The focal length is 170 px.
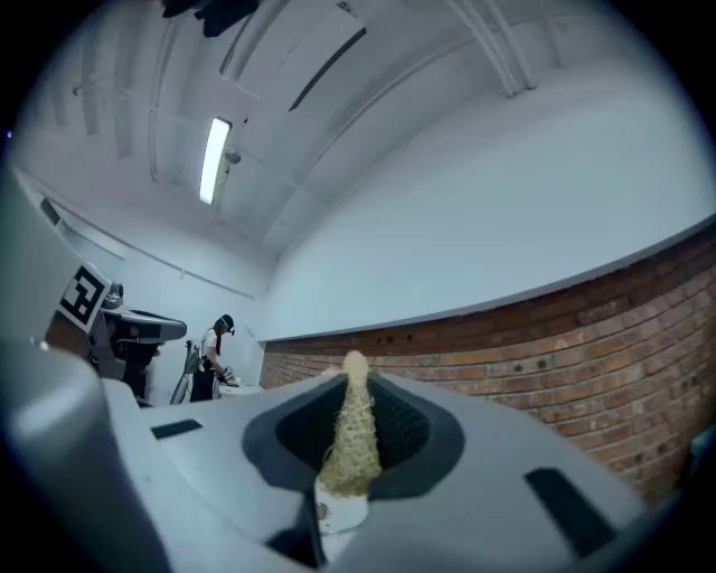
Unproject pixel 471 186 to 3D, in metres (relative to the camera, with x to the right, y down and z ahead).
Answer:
(0.532, -0.495, 0.645)

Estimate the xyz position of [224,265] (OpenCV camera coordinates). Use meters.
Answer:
(-2.227, -0.405, 2.348)

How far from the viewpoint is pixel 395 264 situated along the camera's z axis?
0.837 meters

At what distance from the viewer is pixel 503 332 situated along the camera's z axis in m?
0.502

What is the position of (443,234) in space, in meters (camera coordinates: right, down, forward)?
(0.373, -0.248, 0.686)

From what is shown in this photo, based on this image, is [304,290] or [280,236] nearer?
[304,290]

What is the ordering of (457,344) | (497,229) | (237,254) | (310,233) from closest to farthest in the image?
1. (497,229)
2. (457,344)
3. (310,233)
4. (237,254)

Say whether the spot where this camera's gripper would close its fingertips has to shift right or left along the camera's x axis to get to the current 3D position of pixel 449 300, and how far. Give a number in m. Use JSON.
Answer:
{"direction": "right", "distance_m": 0.334}

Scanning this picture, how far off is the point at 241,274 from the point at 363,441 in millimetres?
3158

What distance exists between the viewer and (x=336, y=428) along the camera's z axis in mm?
87

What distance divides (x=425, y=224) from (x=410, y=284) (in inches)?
12.81

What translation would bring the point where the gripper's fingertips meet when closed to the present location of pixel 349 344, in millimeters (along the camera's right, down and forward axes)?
(-57, 298, 968)

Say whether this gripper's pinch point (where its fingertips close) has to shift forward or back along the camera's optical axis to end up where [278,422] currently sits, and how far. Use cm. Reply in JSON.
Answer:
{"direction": "back", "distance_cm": 5.5}

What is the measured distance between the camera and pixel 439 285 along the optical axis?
0.626 metres

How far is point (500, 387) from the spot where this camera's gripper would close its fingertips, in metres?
0.667

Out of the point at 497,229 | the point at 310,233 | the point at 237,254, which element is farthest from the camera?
the point at 237,254

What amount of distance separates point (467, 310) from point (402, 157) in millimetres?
1347

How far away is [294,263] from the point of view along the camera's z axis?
6.867 ft

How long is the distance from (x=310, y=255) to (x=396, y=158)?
1.269 meters

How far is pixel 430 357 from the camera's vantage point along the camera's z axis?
2.230 ft

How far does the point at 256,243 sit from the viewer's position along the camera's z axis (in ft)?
9.194

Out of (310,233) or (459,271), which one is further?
(310,233)

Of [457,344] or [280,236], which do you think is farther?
[280,236]

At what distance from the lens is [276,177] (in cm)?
172.6

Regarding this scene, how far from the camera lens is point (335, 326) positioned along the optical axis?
39.96 inches

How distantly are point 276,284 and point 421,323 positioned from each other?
2.281 meters

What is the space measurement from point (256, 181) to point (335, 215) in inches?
48.06
